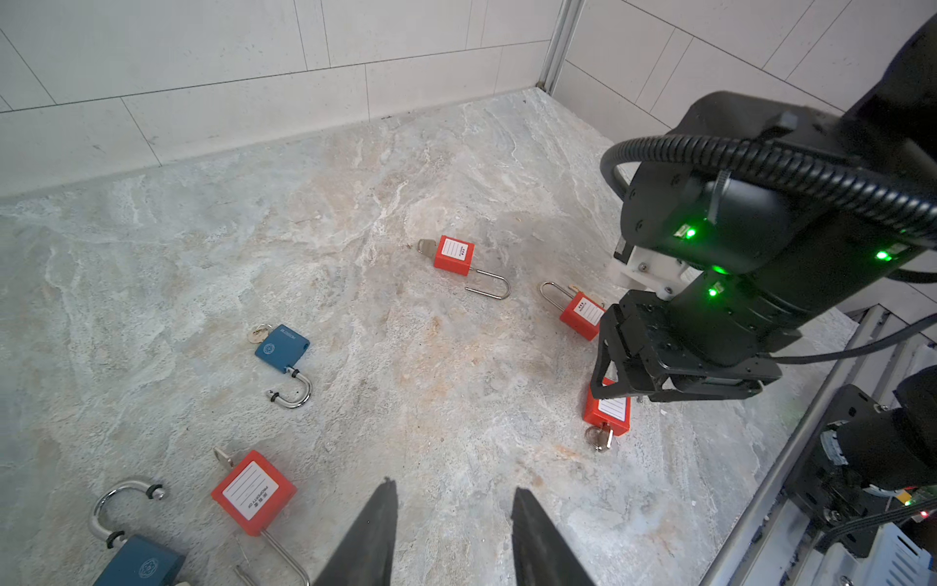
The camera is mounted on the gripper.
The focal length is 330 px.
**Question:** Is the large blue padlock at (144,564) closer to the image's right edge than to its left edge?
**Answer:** No

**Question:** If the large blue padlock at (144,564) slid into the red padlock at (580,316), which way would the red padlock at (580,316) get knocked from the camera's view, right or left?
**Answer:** Right

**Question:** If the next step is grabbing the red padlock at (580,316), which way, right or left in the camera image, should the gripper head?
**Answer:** Right

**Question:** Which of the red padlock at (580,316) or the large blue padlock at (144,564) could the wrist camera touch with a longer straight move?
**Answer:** The red padlock

